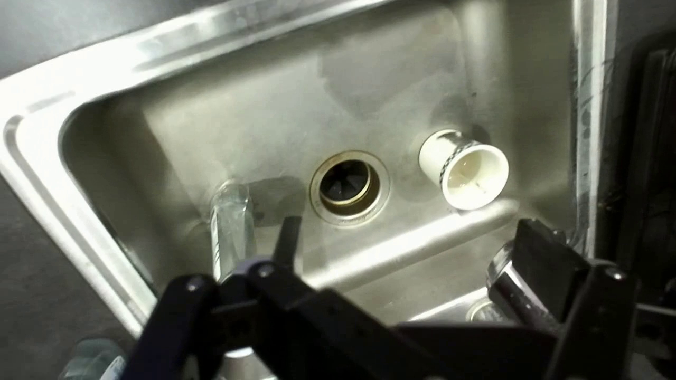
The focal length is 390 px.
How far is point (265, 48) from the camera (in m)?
0.43
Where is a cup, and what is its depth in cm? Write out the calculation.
Location: (467, 169)
Edges: (419, 155), (503, 188)
Apparent size = √((503 - 419)² + (188 - 155)²) = 90 px
True size ≈ 11.5 cm
Distance = focal length × true size / apparent size = 390 × 11.5 / 90 = 49.8 cm
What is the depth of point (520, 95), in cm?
50.0
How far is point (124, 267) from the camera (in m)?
0.35
